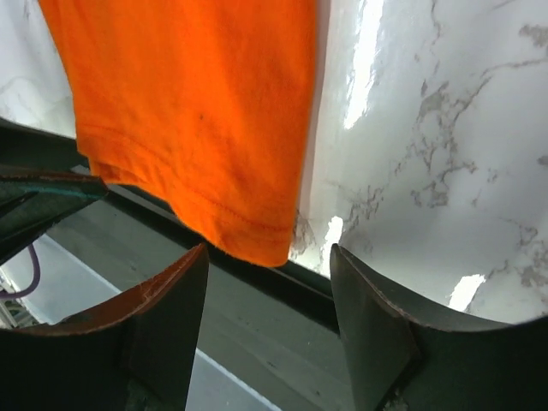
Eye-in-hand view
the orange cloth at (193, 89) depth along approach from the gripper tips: 5.1 centimetres
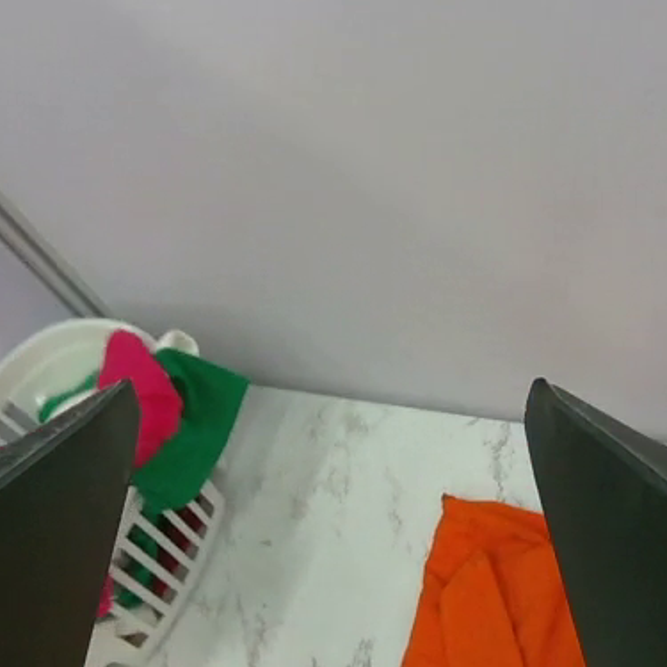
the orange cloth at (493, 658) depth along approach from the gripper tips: 4.6 centimetres
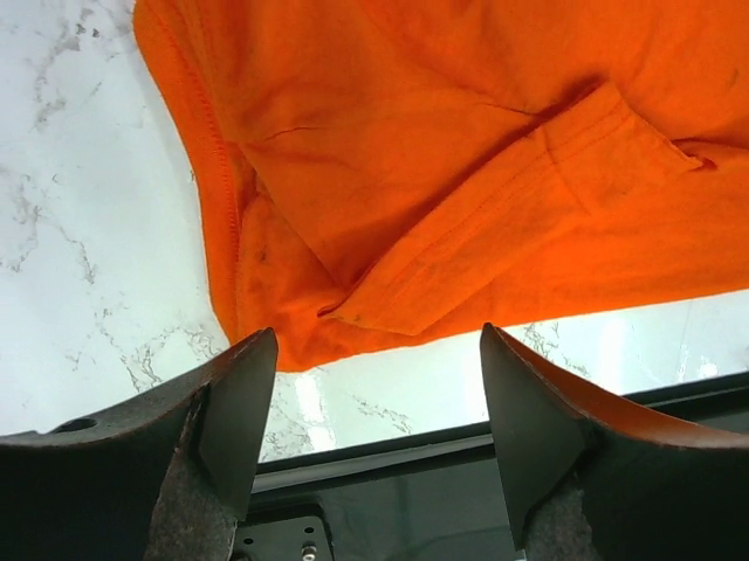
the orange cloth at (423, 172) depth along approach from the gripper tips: 8.6 centimetres
